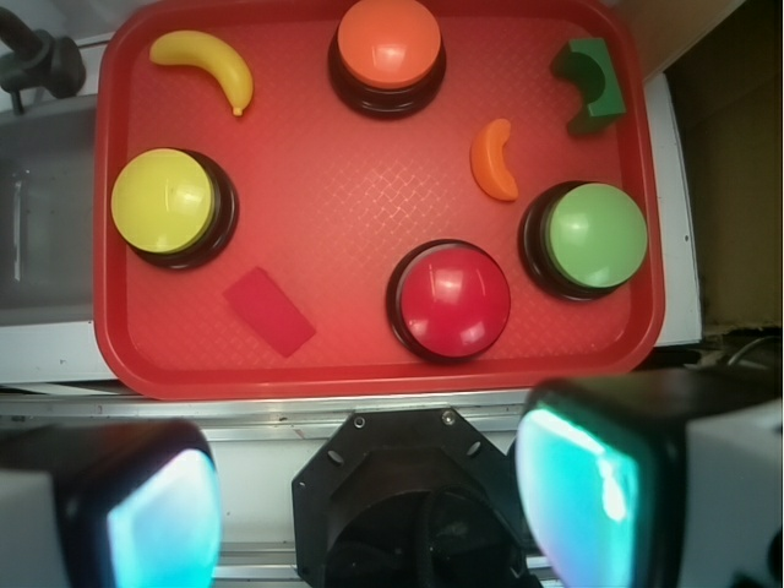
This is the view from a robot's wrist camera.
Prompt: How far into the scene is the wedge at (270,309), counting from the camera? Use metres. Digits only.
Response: 0.278

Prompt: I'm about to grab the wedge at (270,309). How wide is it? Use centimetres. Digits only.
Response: 3.2

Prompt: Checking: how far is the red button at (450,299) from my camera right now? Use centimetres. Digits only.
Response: 26.3

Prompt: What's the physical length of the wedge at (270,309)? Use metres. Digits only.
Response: 0.063

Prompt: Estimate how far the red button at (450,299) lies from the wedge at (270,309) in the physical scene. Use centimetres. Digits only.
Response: 12.2

